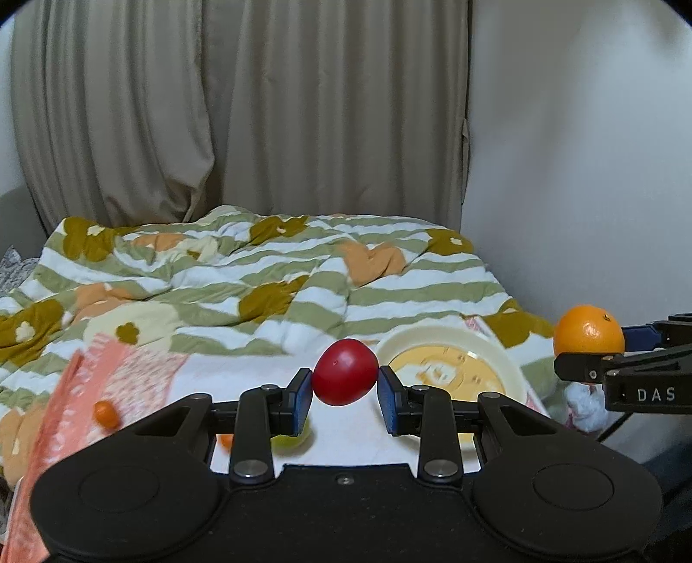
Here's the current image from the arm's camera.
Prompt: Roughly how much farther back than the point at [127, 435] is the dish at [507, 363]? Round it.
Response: Something like 13 in.

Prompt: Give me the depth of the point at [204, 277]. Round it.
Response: About 35 in.

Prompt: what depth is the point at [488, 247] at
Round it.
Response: I'd say 48 in.

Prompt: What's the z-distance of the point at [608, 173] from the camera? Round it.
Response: 23 in from the camera.

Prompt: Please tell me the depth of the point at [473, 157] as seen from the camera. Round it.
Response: Close to 48 in.

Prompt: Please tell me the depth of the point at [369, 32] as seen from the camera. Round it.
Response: About 38 in from the camera.

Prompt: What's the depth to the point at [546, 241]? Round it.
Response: The camera is 35 in from the point at [546, 241].

